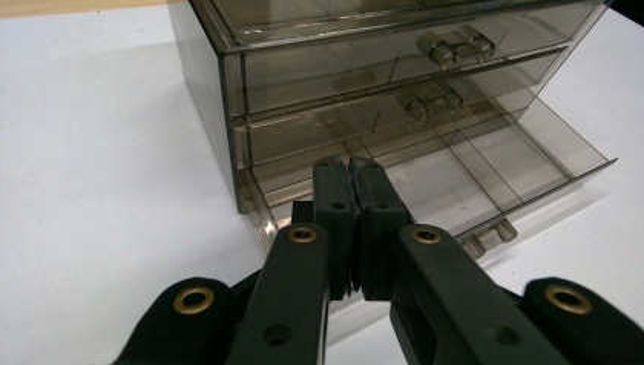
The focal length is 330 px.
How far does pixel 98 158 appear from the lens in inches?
8.02

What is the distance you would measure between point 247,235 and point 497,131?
20.7cm

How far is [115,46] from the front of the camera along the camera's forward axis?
269mm

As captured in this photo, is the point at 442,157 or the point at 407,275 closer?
the point at 407,275

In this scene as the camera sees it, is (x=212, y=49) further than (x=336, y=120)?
No

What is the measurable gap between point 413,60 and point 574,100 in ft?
0.781

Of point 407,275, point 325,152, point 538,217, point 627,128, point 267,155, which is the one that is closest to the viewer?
point 407,275

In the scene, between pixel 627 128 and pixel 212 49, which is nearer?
pixel 212 49

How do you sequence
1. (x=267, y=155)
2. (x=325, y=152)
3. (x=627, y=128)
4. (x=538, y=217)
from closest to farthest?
(x=267, y=155) < (x=325, y=152) < (x=538, y=217) < (x=627, y=128)

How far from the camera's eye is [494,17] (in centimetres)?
16.2

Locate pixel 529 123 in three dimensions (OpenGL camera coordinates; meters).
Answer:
(0.162, 0.046, -0.257)

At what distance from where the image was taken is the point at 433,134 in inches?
8.88

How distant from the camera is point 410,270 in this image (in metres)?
0.068

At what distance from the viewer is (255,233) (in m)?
0.187

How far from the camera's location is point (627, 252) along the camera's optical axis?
0.208m

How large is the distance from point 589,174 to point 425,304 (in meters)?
0.214

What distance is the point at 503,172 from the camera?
235 millimetres

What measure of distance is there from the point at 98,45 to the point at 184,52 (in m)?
0.120

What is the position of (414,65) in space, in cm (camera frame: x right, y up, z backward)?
(4.5, 5.7, -16.2)

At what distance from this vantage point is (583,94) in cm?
31.1

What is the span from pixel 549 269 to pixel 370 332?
0.383 ft

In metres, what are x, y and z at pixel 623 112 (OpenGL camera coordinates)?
(0.276, 0.064, -0.302)

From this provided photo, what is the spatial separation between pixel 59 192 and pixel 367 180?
187mm
